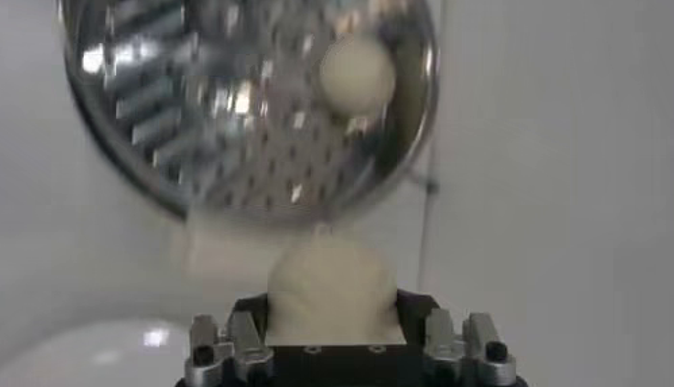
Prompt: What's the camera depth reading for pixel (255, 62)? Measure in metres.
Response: 0.393

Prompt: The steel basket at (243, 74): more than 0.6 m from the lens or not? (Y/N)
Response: N

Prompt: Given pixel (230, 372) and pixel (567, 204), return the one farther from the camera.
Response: pixel (567, 204)

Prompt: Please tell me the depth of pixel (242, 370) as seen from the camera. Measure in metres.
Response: 0.147

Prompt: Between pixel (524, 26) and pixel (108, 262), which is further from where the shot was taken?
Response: pixel (524, 26)

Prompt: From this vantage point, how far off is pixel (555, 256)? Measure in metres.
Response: 0.618

